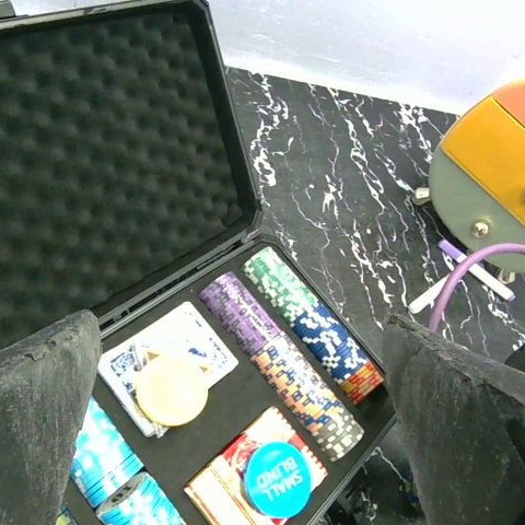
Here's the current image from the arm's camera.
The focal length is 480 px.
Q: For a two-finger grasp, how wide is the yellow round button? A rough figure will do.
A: 0.05 m
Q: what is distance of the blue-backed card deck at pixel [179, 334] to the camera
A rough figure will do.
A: 0.37 m
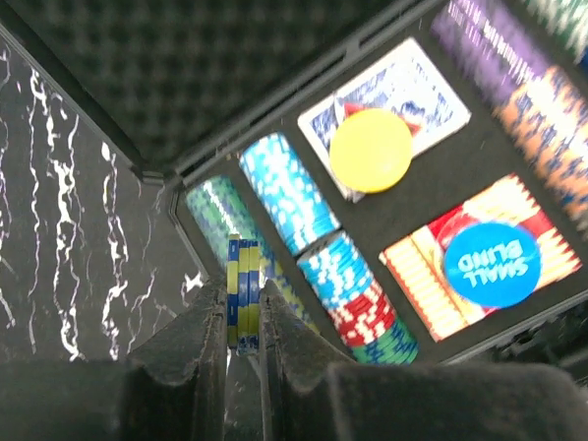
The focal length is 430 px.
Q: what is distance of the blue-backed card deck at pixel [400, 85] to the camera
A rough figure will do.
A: 0.27 m
